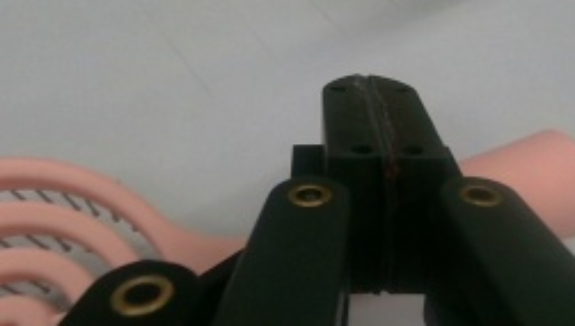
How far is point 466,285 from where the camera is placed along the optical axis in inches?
2.64

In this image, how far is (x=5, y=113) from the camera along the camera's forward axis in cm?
17.5

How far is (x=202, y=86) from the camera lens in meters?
0.182

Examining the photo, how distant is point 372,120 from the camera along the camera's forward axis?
0.328 feet

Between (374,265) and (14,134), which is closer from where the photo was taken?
(374,265)

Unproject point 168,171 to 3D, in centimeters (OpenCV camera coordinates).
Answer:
(-3.7, 0.2, 16.2)

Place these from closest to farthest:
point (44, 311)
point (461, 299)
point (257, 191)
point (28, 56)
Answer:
point (461, 299) → point (44, 311) → point (257, 191) → point (28, 56)

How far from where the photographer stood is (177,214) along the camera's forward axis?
154mm

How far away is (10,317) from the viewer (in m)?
0.102

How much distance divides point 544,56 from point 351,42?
79mm

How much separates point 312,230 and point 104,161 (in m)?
0.111

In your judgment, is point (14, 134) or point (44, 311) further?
point (14, 134)

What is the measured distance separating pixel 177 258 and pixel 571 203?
9.6 centimetres

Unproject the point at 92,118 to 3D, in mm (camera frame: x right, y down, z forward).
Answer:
(-65, -15, 174)

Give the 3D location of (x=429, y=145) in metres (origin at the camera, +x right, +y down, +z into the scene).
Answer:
(0.026, -0.003, 0.090)

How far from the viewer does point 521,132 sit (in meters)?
0.171

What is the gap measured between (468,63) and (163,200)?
12.4 cm

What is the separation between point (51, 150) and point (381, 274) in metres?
0.123

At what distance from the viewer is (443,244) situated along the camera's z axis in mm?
76

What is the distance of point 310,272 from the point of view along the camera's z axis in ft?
0.210

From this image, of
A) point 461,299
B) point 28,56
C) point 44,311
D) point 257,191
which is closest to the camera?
point 461,299

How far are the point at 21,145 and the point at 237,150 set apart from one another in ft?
0.223

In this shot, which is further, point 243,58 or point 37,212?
point 243,58
